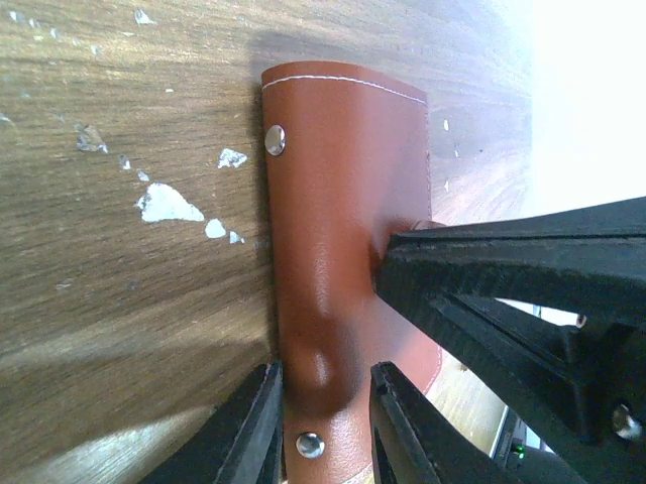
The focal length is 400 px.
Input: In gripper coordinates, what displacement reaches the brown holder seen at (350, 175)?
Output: Right: 0.6 cm, up: 4.7 cm and forward: 1.9 cm
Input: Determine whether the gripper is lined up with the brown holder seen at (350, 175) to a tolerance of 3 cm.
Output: No
